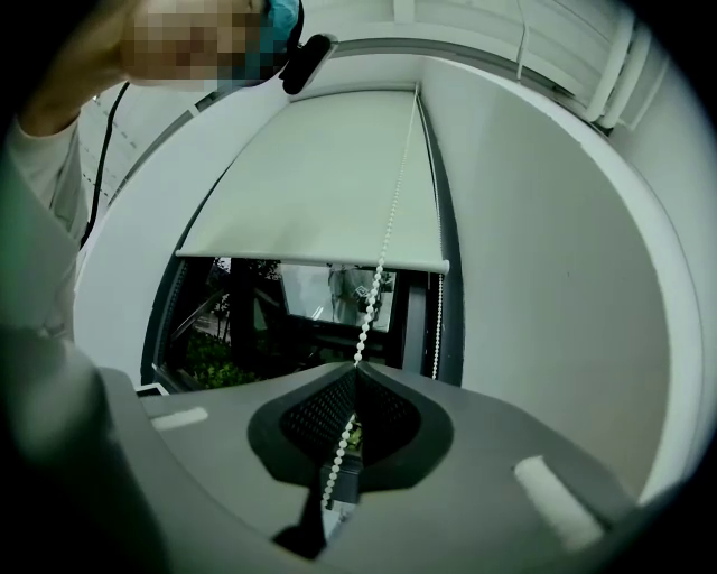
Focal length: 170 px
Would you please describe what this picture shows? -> A wide-angle view shows a dark-tipped gripper at a white beaded chain in front of a window with a partly lowered pale blind, with a person whose face is blurred at the upper left.
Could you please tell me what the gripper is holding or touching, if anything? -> A white beaded chain
Order pixel x=497, y=182 and pixel x=303, y=207 by distance to the camera: which is closest? Reply in plain English. -> Closer: pixel x=497, y=182
Can you tell me whether pixel x=369, y=168 or pixel x=426, y=232 is closer to the camera? Reply in plain English. -> The nearer one is pixel x=426, y=232.
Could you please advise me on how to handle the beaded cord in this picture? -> Pull it gently and steadily
What is the distance between pixel x=254, y=377 and pixel x=497, y=182, measured point to point? Reply in plain English. -> About 100.8 cm.
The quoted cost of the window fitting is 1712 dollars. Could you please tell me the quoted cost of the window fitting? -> 1712 dollars
How far is the roller blind at pixel x=325, y=179 from where the picture was taken? Reply in plain English. -> The depth is 32.7 cm.
